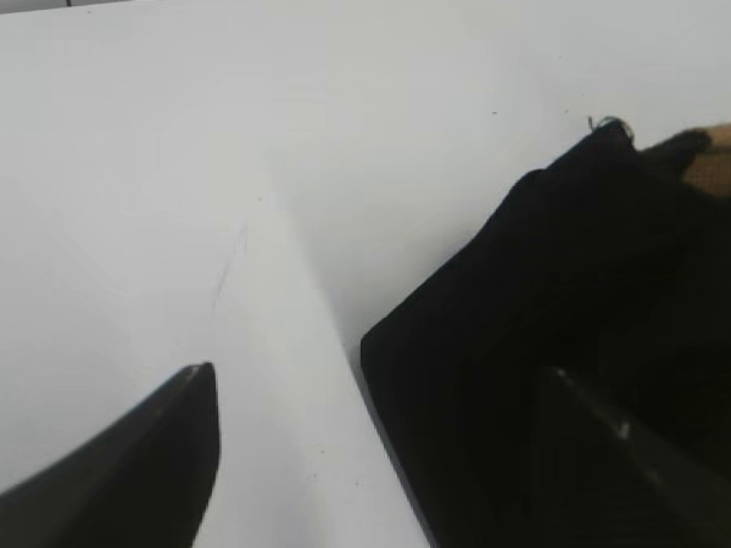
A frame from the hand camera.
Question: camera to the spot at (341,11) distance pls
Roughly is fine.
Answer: Somewhere near 39 cm.

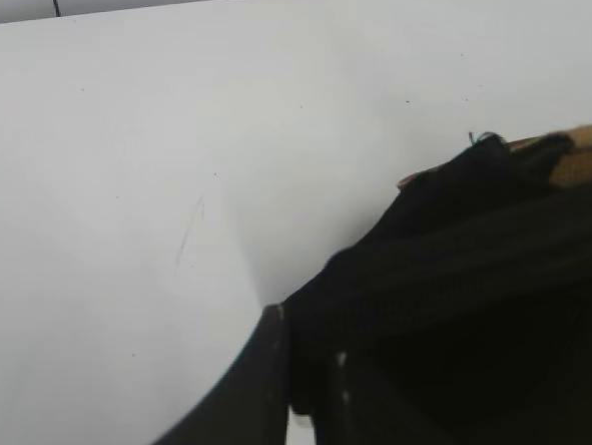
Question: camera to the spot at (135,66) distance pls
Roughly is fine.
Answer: Somewhere near 33 cm.

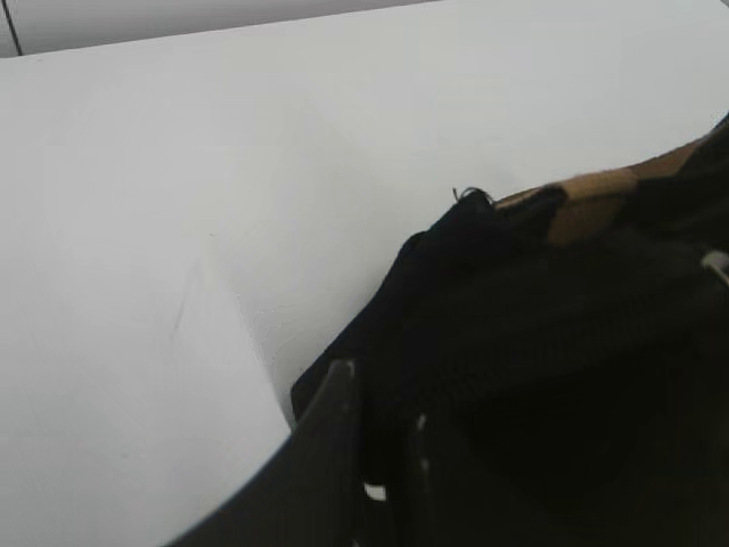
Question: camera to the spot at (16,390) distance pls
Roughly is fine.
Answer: Somewhere near 24 cm.

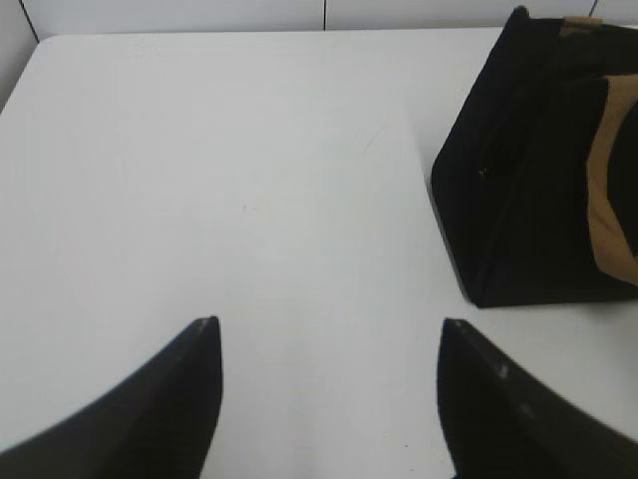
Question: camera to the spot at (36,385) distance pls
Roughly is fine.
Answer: Somewhere near 34 cm.

